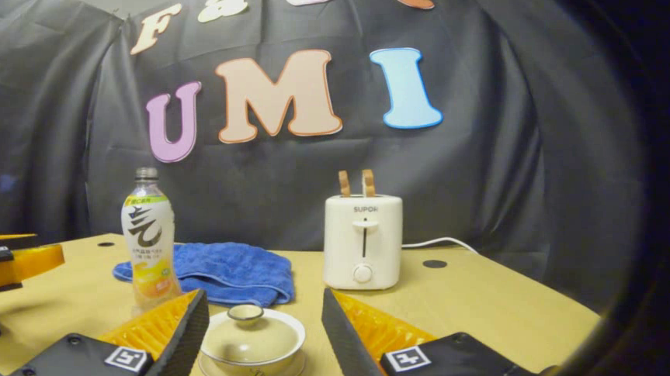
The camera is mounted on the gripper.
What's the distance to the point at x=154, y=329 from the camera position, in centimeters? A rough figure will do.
7 centimeters
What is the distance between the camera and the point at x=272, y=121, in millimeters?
708 millimeters
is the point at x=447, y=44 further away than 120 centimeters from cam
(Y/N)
N
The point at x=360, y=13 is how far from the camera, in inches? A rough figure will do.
28 inches
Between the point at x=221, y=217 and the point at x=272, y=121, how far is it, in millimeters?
389 millimeters
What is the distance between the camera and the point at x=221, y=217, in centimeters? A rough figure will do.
74 centimeters
